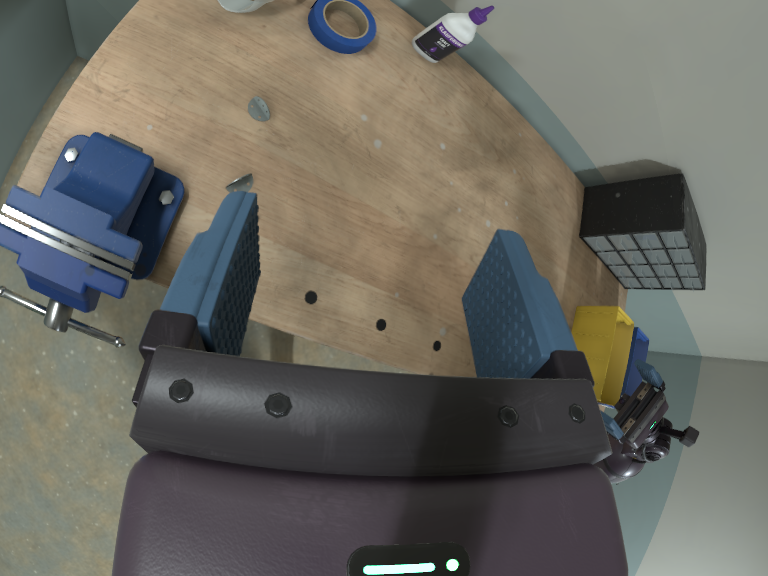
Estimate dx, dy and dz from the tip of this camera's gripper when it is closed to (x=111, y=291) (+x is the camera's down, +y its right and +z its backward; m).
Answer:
(0.016, -0.225, -0.126)

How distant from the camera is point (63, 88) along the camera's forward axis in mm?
847

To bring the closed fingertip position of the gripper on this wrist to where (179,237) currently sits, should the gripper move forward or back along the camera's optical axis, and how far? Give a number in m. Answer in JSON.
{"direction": "forward", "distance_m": 0.266}

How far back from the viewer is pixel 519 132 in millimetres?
756

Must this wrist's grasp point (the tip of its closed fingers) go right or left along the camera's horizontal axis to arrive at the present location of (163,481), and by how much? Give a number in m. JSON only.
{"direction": "left", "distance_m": 0.030}

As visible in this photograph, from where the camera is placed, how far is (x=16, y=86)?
1.943ft

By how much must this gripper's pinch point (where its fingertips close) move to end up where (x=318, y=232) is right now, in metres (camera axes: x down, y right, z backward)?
(-0.062, -0.085, -0.368)

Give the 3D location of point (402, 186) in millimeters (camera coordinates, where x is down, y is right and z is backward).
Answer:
(-160, 29, -576)

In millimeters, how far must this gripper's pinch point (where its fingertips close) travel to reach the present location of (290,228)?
371

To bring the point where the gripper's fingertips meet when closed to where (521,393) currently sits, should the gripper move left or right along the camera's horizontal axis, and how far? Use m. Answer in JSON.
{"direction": "right", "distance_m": 0.032}

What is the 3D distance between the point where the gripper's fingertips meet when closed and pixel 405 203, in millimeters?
466

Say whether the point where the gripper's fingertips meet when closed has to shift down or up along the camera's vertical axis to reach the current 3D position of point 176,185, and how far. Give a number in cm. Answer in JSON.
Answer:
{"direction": "up", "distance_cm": 10.7}

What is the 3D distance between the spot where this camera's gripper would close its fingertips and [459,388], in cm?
7.2

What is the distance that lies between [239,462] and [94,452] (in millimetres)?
1446

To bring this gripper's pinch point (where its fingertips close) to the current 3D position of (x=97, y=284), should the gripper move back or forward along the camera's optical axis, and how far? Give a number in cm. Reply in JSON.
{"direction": "forward", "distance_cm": 11.9}

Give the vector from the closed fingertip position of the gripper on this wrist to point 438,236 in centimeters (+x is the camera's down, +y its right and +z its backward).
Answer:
(-7.3, 9.5, -48.7)

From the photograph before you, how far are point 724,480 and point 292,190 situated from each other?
3075mm

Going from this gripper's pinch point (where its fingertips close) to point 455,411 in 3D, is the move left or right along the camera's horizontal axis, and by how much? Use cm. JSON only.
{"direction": "right", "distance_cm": 1.7}

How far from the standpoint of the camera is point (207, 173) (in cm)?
41.2

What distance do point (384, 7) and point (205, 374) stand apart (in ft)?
2.372
